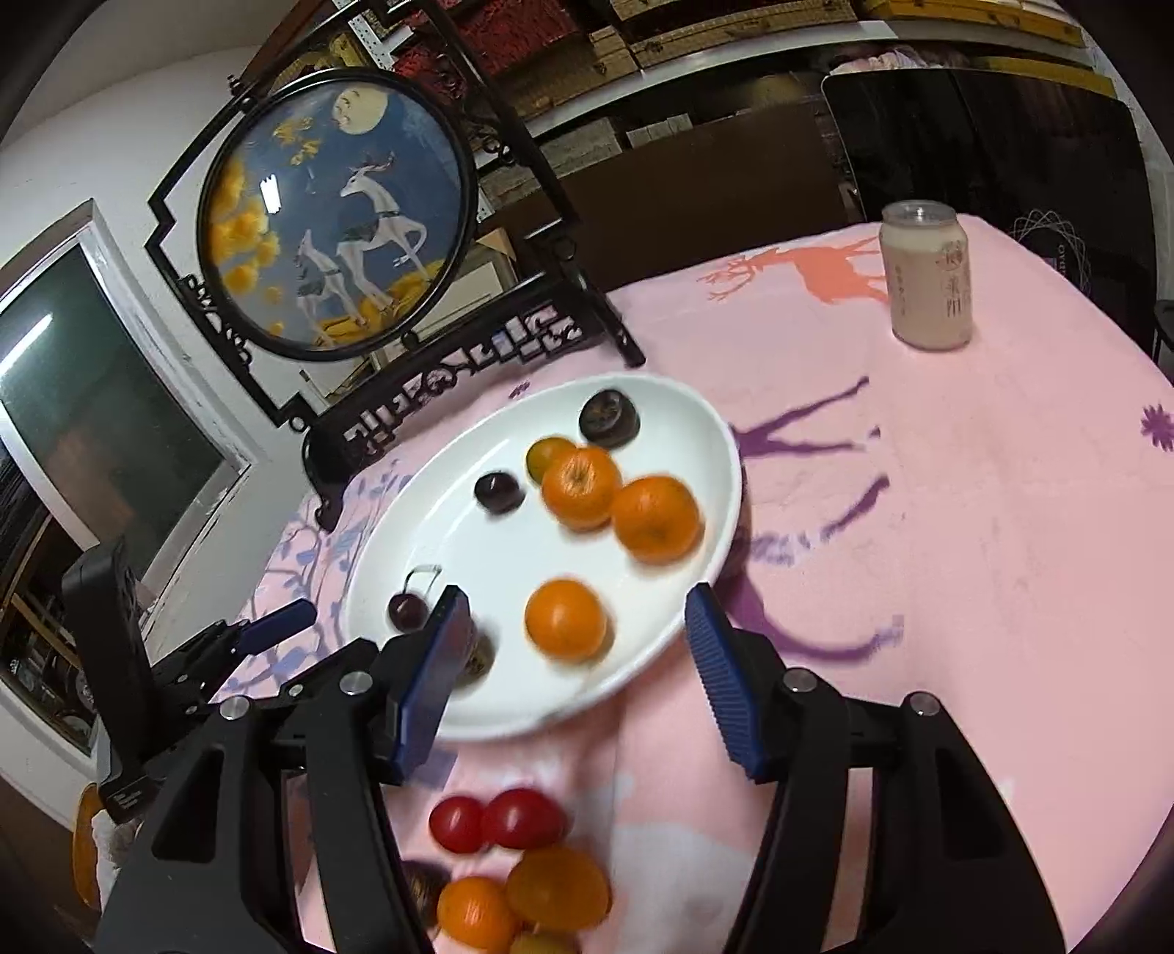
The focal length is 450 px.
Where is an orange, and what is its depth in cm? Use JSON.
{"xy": [654, 511], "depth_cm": 19.6}
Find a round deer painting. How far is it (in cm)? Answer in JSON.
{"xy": [332, 220], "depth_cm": 32.8}
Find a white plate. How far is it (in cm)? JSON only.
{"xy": [499, 558], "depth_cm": 27.5}
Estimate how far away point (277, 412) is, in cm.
43.4
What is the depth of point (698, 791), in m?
0.136
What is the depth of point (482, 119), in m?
0.298
